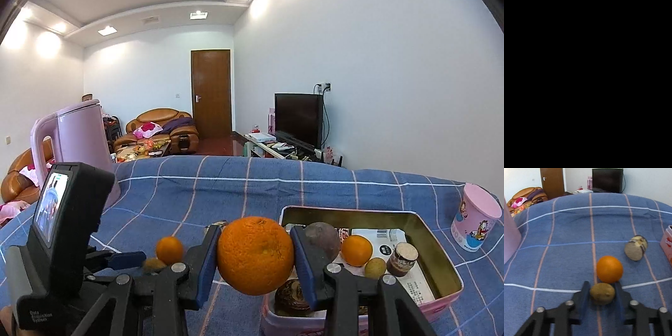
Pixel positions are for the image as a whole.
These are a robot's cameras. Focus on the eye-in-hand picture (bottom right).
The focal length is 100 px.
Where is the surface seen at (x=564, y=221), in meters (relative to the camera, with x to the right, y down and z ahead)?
(-0.054, -0.070, 0.215)

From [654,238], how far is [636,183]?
1.34m

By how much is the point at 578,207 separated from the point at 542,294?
0.19m

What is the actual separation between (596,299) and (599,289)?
0.040ft

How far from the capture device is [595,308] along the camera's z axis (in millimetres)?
104

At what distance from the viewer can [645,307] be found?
0.06m

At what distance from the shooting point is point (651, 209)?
0.649 ft

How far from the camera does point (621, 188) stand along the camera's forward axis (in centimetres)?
118.1

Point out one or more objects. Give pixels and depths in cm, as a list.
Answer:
- brown kiwi-like fruit [602, 293]: 9.6 cm

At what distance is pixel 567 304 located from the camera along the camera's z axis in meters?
0.07

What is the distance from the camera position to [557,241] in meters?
0.19

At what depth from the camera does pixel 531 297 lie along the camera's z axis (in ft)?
0.38

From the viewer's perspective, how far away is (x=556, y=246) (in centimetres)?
18.4

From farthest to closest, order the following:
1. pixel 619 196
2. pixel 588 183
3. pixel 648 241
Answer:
pixel 588 183
pixel 619 196
pixel 648 241

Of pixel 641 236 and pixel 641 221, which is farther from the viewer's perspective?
pixel 641 221

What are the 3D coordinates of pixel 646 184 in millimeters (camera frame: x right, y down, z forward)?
(702, -897, 891)

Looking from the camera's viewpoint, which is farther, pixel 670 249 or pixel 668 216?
pixel 668 216

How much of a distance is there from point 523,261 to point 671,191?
132.9 centimetres
